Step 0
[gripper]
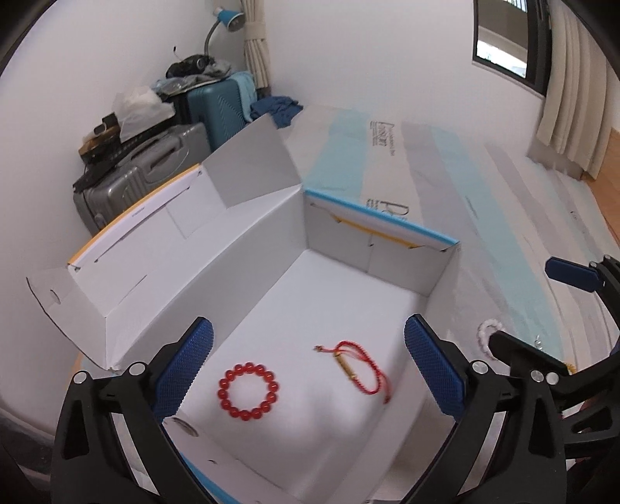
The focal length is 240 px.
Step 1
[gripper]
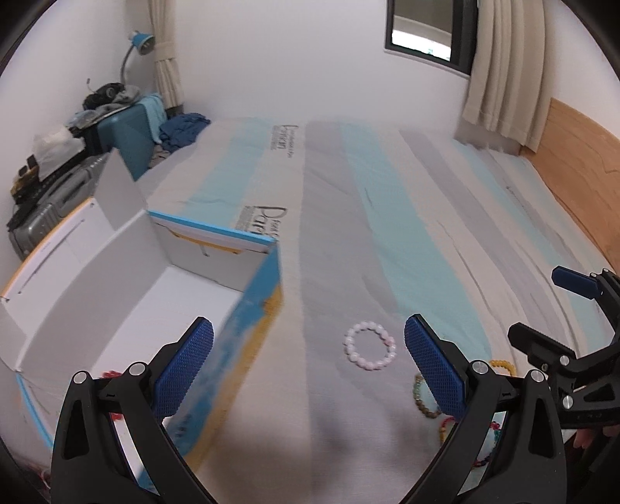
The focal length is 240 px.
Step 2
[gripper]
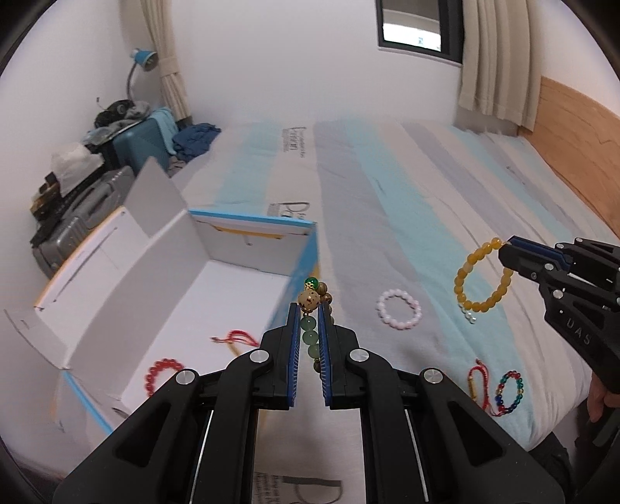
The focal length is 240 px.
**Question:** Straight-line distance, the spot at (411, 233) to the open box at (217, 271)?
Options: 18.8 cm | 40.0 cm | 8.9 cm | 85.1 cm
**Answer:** 40.0 cm

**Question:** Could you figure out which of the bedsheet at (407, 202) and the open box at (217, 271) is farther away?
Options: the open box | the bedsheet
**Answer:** the bedsheet

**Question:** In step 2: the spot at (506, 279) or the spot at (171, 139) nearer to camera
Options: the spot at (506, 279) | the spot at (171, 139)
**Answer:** the spot at (506, 279)

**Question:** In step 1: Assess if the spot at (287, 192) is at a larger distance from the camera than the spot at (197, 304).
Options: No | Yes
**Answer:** Yes

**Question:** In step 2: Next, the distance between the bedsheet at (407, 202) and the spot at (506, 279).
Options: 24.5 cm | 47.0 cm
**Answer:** 47.0 cm

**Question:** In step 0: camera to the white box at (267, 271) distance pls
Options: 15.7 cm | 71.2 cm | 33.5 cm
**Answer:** 33.5 cm

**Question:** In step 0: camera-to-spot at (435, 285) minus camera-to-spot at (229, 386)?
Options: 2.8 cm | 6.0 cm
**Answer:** 6.0 cm

